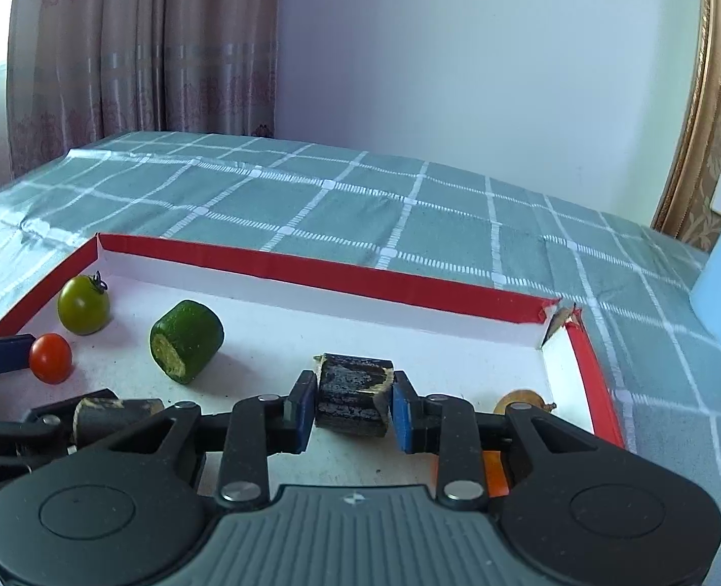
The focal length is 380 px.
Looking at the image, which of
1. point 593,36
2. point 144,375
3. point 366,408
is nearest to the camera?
point 366,408

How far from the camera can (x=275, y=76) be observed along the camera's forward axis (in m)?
1.130

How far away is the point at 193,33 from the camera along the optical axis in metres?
0.766

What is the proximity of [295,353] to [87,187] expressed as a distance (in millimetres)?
381

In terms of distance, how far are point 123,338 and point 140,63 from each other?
0.875 meters

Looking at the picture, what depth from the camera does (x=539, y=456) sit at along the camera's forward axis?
64 mm

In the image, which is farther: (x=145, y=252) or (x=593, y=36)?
(x=593, y=36)

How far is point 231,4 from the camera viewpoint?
864 millimetres

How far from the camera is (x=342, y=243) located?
31.0 centimetres

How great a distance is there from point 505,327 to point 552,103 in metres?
0.846

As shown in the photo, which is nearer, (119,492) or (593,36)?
(119,492)

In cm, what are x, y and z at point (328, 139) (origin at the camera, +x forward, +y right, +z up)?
(116.0, -10.5, 50.1)

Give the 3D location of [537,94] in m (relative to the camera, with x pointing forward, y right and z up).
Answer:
(0.787, 0.449, 0.500)

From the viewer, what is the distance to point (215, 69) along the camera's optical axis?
974 mm

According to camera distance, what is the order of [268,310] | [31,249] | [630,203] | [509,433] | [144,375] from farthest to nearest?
[630,203] > [31,249] > [268,310] > [144,375] > [509,433]

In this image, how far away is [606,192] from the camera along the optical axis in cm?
80.6

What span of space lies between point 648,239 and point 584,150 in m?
0.475

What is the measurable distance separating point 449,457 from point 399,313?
0.510 feet

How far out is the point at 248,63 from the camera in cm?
105.3

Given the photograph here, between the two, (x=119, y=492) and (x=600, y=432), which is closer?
(x=119, y=492)

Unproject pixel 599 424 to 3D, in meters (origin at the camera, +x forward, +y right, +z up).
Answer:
(0.147, 0.114, -0.063)

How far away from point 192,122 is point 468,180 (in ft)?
2.707

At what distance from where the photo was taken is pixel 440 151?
1.002 m
